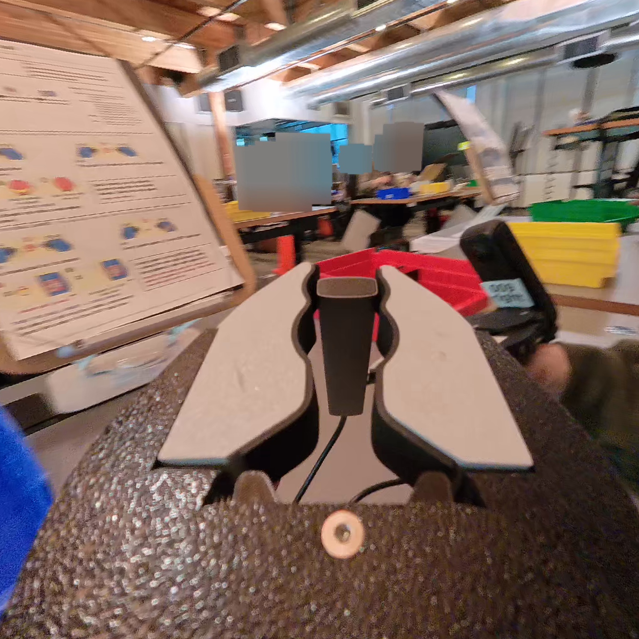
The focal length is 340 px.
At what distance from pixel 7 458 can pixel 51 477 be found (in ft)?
0.21

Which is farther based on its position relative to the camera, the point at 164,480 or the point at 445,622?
the point at 164,480

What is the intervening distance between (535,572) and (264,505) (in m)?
0.04

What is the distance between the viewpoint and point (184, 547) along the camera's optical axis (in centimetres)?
5.1

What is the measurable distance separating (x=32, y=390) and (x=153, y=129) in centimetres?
43.5

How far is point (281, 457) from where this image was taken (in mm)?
73

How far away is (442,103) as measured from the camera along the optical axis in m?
1.13

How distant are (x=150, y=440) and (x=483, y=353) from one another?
0.247 feet

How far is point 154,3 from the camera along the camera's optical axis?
15.159ft

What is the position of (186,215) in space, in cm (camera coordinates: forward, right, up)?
(54.7, -20.5, 16.6)

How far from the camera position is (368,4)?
3.26 meters

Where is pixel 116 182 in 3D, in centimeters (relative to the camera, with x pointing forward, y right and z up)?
(49.7, -28.2, 19.6)

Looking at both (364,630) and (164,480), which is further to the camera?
(164,480)

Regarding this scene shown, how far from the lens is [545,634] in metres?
0.04

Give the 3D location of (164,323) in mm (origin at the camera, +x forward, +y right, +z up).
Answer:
(475, -202, -2)

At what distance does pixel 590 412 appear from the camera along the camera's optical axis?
0.28 metres

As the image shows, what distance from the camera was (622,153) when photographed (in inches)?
120.13

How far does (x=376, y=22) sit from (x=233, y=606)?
15.833 feet

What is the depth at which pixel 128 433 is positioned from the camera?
71mm

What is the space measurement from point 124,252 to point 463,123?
1.16 meters
